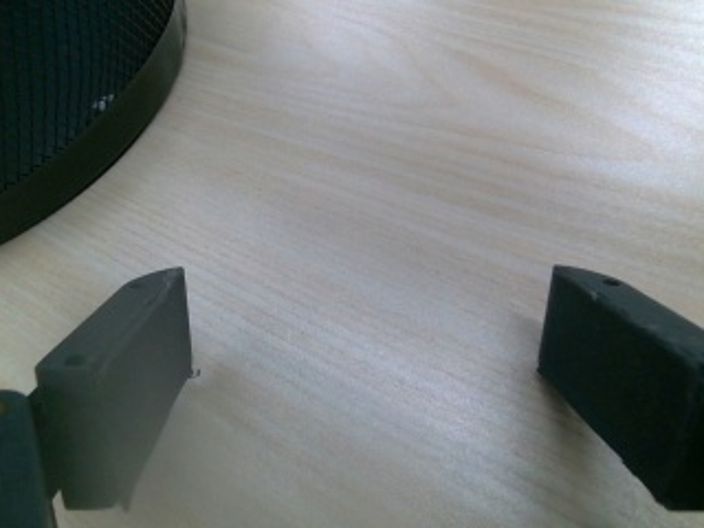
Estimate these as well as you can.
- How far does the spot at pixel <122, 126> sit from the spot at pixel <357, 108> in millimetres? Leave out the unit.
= 73
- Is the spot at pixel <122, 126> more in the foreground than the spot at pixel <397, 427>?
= No.
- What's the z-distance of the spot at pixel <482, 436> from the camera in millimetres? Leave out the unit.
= 106
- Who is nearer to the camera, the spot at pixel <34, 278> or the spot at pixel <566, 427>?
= spot at pixel <566, 427>
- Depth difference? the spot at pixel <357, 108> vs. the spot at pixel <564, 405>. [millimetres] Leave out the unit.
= 45
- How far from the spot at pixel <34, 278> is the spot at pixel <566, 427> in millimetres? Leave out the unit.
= 140
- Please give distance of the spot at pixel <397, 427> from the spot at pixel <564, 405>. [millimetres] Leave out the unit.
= 37
